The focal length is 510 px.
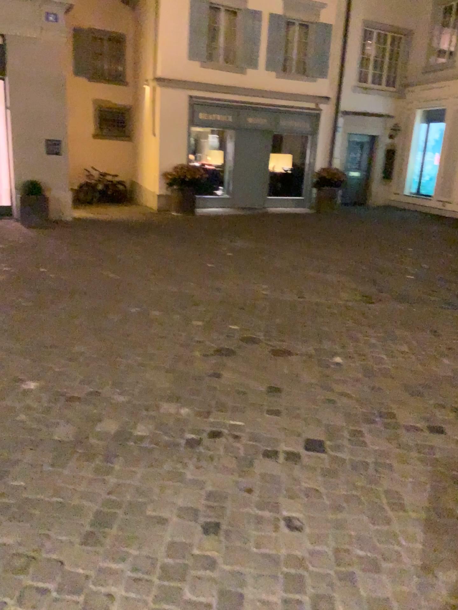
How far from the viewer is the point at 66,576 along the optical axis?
170 cm

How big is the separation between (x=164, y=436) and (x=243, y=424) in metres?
0.44

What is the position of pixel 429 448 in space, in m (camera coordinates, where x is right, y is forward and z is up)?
(1.04, 2.63, -0.78)

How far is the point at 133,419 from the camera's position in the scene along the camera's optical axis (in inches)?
108

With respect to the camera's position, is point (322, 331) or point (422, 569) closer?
point (422, 569)

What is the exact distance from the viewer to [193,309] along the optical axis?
461 centimetres

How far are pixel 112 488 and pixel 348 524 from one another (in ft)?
3.27

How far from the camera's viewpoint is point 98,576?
171cm

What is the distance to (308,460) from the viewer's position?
2.48m

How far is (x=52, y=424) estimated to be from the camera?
2670mm

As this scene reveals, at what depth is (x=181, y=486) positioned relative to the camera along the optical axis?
223 cm

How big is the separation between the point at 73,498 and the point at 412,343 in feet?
9.56

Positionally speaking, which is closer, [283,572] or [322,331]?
[283,572]

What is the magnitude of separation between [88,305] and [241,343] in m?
1.54

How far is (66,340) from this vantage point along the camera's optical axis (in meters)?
3.73

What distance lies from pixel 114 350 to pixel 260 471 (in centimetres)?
164

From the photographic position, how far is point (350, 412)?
2938 millimetres

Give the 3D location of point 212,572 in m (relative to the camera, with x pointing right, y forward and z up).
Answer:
(-0.05, 1.76, -0.95)

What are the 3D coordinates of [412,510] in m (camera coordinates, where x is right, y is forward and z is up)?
(0.78, 2.16, -0.90)

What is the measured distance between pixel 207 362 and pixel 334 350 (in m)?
0.99
